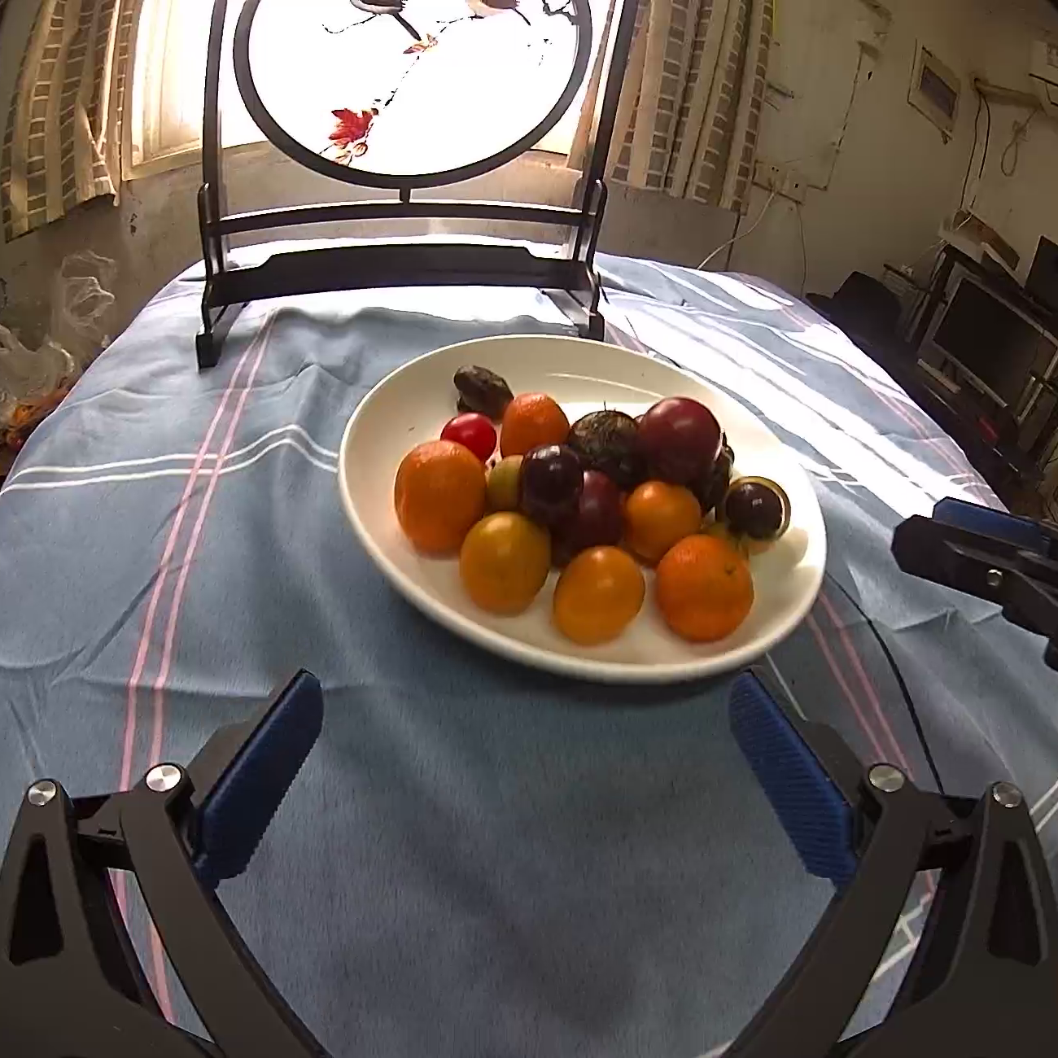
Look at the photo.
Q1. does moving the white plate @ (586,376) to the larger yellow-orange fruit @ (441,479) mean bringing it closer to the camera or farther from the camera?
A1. closer

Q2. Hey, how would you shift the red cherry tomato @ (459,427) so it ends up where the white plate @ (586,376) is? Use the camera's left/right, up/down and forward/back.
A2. 76 mm right, 55 mm up, 84 mm forward

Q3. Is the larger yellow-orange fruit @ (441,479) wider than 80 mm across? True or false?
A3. false

